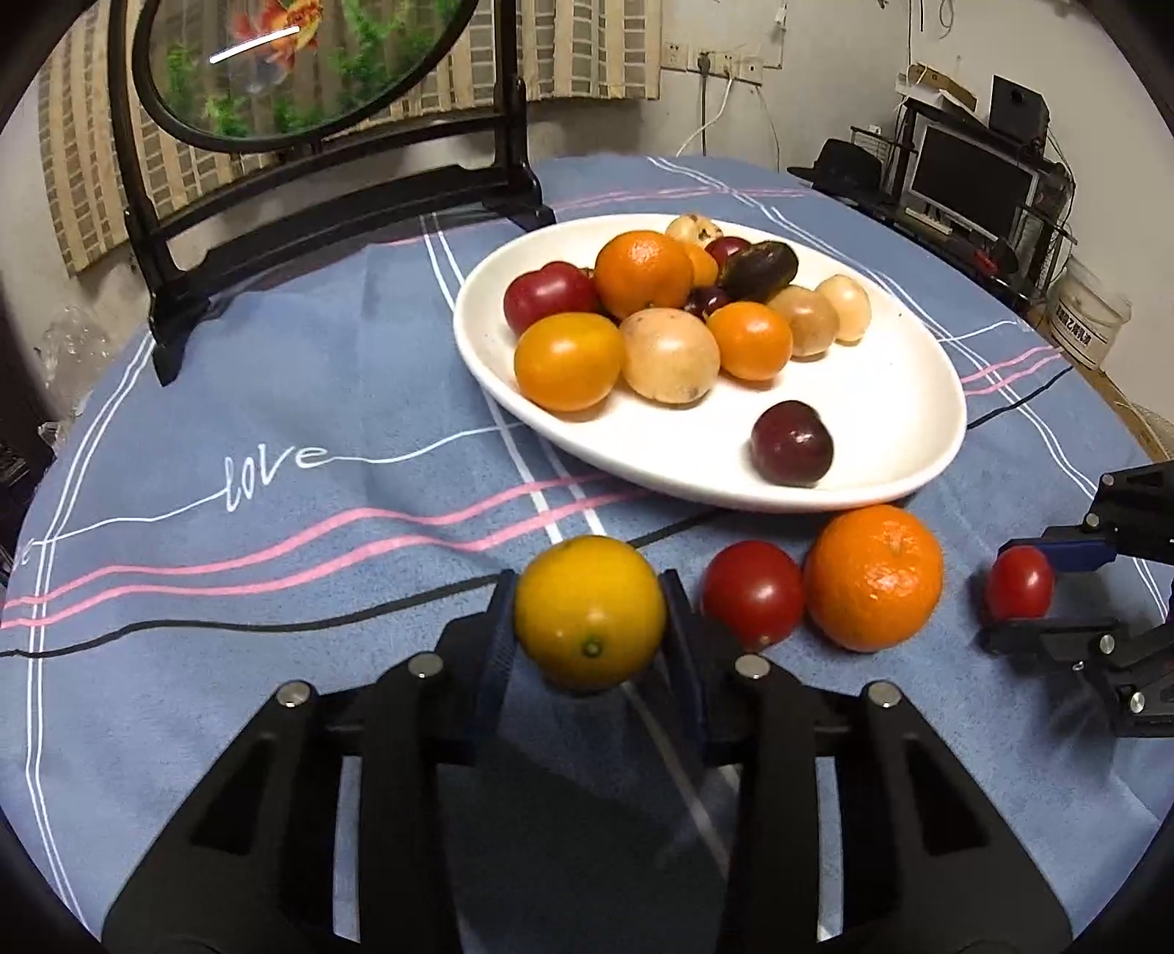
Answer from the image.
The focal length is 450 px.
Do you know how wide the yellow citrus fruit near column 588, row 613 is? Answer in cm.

3.5 centimeters

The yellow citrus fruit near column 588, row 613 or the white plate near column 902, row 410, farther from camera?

the white plate

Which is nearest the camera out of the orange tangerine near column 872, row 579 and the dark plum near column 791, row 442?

the orange tangerine

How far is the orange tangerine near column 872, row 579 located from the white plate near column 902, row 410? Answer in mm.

127 millimeters

